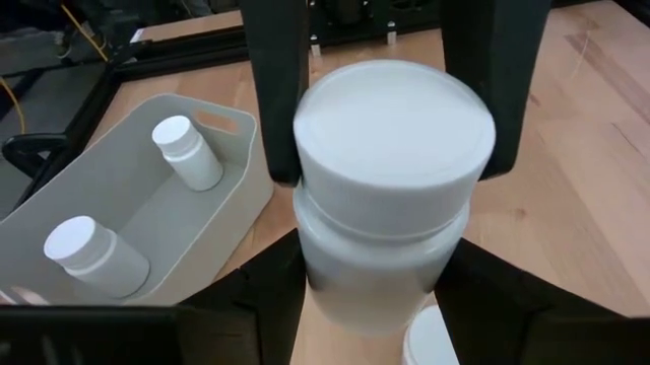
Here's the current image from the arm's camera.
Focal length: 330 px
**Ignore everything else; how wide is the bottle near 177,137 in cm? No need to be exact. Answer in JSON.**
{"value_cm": 4}

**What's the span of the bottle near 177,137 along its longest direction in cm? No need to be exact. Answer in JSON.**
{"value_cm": 8}

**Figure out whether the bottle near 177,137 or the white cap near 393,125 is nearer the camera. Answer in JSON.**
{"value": "white cap"}

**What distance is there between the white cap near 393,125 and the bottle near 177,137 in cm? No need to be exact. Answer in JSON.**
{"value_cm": 27}

